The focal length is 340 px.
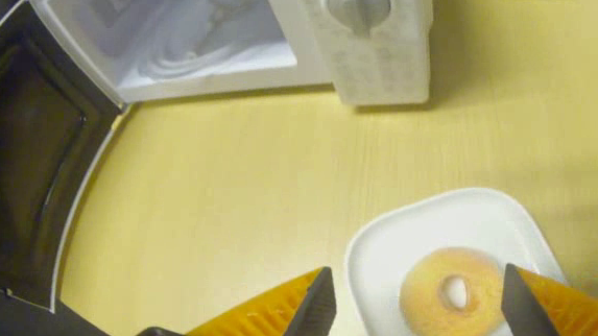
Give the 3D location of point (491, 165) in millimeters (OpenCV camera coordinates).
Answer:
(148, 0, 230)

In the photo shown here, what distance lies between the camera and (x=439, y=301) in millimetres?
192

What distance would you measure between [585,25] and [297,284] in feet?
1.379

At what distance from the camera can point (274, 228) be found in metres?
0.278

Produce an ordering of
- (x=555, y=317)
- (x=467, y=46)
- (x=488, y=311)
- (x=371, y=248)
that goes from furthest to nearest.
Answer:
(x=467, y=46) > (x=371, y=248) > (x=488, y=311) > (x=555, y=317)

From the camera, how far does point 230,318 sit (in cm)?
11.2

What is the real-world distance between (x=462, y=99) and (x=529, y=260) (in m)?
0.170

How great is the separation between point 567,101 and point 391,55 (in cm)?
17.3

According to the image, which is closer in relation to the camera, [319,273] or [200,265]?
[319,273]

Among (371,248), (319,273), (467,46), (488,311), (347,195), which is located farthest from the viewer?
(467,46)

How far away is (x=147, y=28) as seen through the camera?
423 millimetres

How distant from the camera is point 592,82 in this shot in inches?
8.57

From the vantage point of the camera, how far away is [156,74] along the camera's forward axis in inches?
14.75

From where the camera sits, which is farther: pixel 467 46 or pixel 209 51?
pixel 209 51

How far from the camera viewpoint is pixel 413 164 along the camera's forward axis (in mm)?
257

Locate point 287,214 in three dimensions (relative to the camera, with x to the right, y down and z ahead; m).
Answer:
(-0.011, 0.044, 0.280)

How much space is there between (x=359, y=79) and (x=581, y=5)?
1.091 ft

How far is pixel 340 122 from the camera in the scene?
30.4 cm

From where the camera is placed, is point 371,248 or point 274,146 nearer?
point 371,248

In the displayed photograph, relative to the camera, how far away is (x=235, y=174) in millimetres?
320

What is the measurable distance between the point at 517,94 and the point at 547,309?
0.788ft

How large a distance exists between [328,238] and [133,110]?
36.5 centimetres

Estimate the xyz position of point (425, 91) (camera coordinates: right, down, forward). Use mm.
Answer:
(103, -73, 256)
